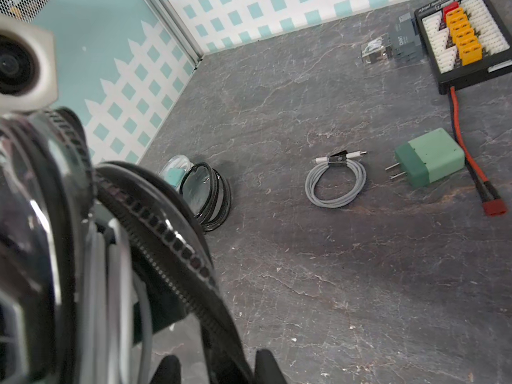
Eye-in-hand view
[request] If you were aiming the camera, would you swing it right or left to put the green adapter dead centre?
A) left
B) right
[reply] B)
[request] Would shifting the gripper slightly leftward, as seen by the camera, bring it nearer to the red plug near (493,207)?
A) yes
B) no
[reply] B)
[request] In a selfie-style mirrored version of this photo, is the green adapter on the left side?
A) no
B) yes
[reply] B)
